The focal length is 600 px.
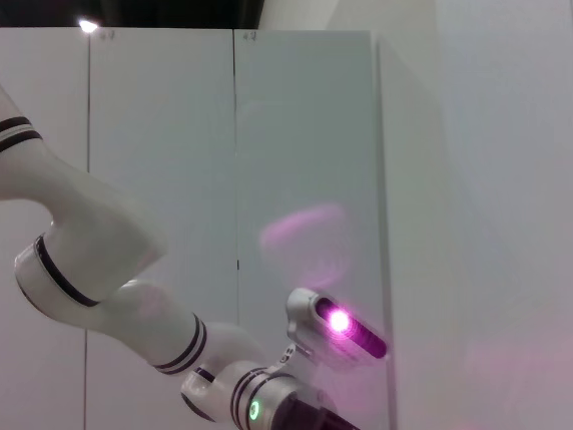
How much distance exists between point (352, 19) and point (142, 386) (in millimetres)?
1082

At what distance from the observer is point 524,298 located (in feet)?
2.86

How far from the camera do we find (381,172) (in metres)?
1.46

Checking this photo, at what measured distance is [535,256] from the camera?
84.2 centimetres

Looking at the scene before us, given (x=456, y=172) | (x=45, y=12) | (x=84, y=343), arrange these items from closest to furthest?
(x=456, y=172), (x=84, y=343), (x=45, y=12)

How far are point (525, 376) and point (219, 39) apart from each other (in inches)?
39.63

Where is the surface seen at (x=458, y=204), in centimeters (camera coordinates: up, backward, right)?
(1.8, -106.3, 30.3)

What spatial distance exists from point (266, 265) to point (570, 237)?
2.581 feet

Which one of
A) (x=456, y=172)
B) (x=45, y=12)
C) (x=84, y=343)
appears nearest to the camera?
(x=456, y=172)

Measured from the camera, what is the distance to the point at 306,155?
57.18 inches

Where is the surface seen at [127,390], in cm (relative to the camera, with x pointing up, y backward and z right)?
(-39.1, -137.6, -35.3)

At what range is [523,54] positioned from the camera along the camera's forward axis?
851mm

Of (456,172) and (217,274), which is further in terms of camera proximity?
(217,274)

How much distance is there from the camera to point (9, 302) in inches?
54.05

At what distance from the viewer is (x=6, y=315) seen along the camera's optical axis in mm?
1370

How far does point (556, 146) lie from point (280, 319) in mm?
811

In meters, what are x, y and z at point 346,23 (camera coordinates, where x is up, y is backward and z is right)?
(0.542, -1.711, 0.169)

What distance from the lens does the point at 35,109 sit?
1411 millimetres

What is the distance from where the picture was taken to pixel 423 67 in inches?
47.09

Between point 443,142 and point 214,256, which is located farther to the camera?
point 214,256

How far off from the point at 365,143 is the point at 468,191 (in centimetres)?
47.0

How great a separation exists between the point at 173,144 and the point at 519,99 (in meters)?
0.82

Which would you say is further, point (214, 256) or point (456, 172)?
point (214, 256)
